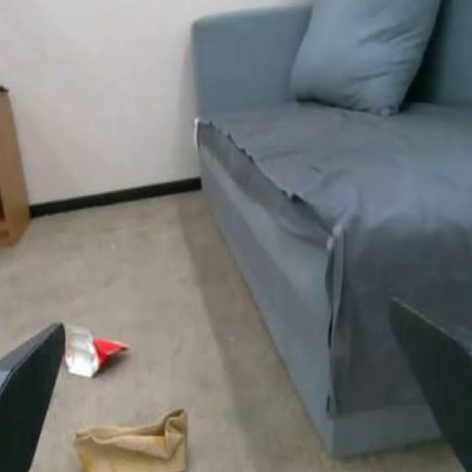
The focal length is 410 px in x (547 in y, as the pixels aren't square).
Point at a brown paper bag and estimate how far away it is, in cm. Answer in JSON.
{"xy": [117, 454], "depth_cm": 64.8}
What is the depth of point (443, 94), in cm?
118.1
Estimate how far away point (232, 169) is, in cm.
100.0
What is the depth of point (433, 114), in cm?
105.5
